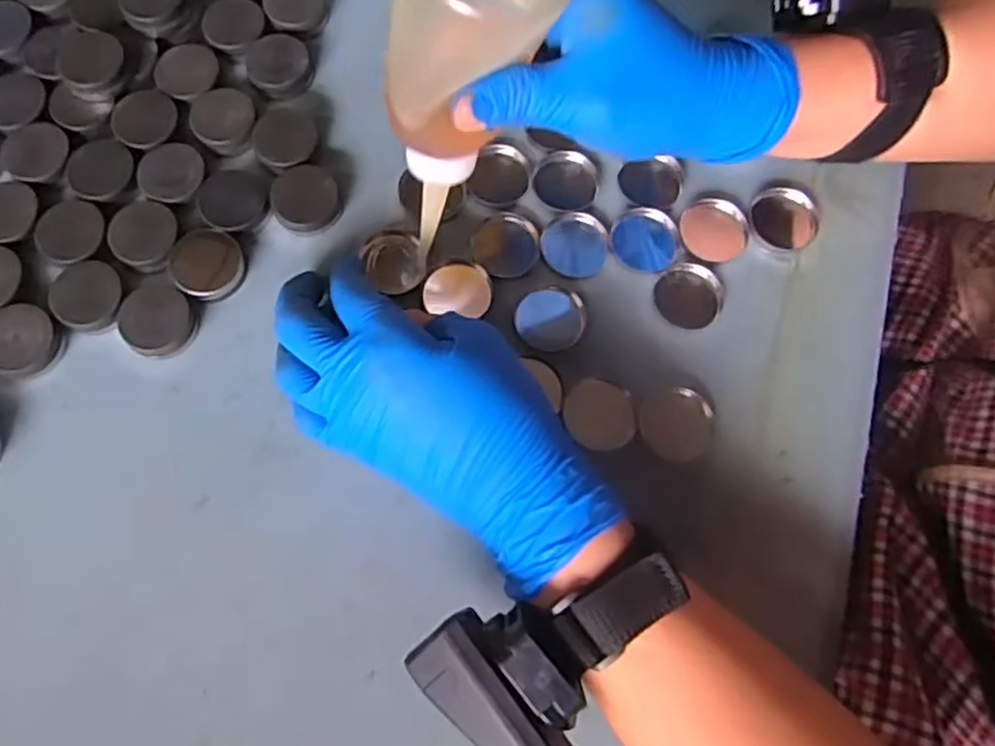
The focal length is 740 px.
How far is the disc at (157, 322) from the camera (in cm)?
34.5
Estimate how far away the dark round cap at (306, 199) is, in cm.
36.7
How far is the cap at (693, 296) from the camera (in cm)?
35.8
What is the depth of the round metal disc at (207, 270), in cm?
35.2
